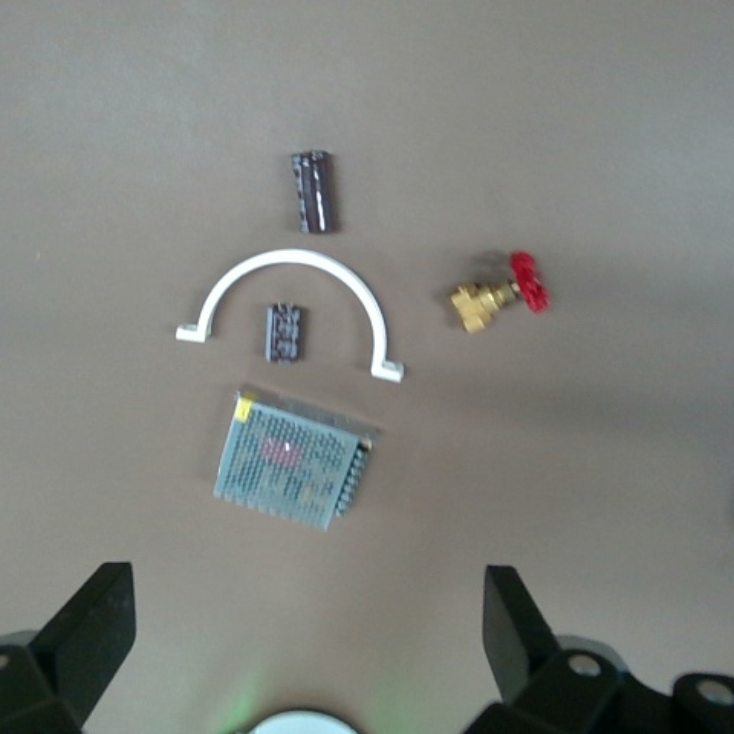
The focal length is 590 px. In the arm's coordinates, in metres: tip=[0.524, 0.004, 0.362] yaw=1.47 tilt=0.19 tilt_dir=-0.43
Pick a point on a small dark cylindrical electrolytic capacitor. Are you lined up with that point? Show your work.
Small dark cylindrical electrolytic capacitor: pixel (312, 167)
Going straight down, the gripper lands at: (360, 330)
Offset right in the image ≈ -0.035 m
Offset up in the image ≈ 0.136 m
Image right, in the arm's axes = (cos(yaw), sin(yaw)) = (cos(1.47), sin(1.47)) = (0.101, 0.995)
Image up, in the arm's axes = (-sin(yaw), cos(yaw)) = (-0.995, 0.101)
Move = offset right * image right + offset up * image up = -0.035 * (0.101, 0.995) + 0.136 * (-0.995, 0.101) = (-0.139, -0.021) m
Goal = tip + move = (0.524, 0.004) + (-0.139, -0.021) = (0.385, -0.017) m
Length of the move = sqrt((-0.139)^2 + (-0.021)^2) = 0.141 m
Lined up (within 0.02 m)? 0.141 >= 0.02, so no
